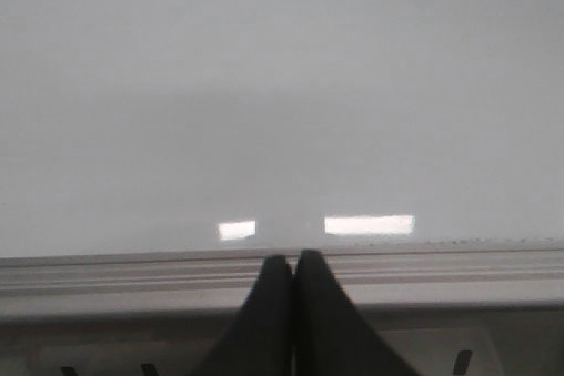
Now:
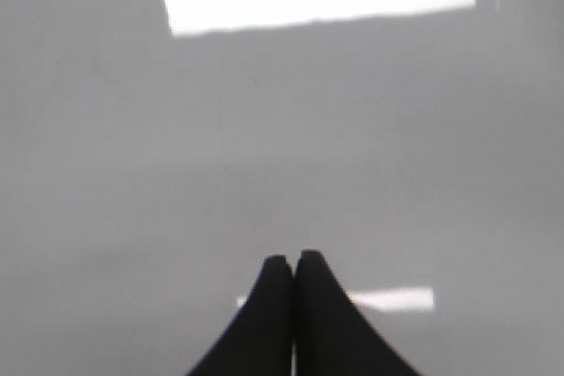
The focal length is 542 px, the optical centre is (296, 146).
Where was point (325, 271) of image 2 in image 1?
on the gripper
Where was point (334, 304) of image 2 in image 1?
on the gripper
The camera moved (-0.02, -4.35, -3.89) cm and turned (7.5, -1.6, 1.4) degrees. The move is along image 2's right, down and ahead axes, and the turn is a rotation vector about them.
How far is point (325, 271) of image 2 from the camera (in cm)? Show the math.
Same point in image 1: it moves with the camera, so can't triangulate
Depth by eye ≈ 10.4 cm
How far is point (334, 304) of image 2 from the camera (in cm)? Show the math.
Same point in image 1: it moves with the camera, so can't triangulate
Depth by eye ≈ 9.0 cm
